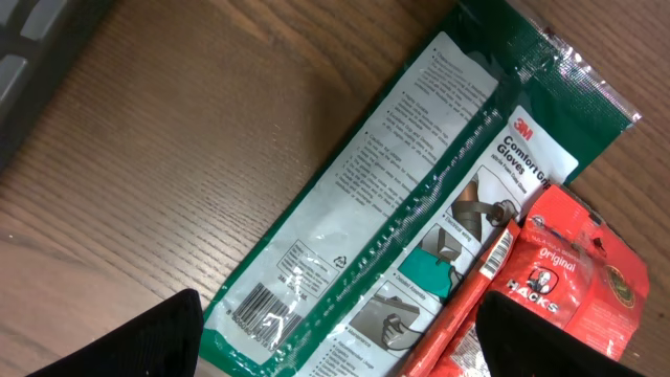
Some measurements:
Question: What is the lateral distance, with direction, from the gripper tips to the packet at 496,115?
Answer: right: 10.1 cm

Question: Tool tip moves 30 cm along its heading. Still short of the packet at 496,115 afterwards? Write 1 for yes and 0 for no.
Answer: 0

